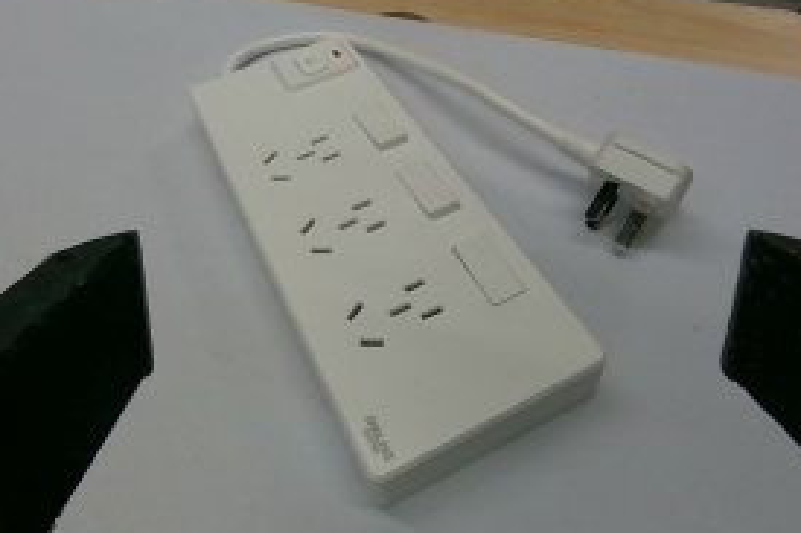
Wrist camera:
Operator: The power strip — how wide is it in reality (m)? No need to be exact.
Robot: 0.08 metres
Operator: what is distance of the plug to the camera
Answer in m. No need to be exact.
Robot: 0.24 metres
Operator: the depth at the power strip (m)? No need to be exact.
Robot: 0.21 metres
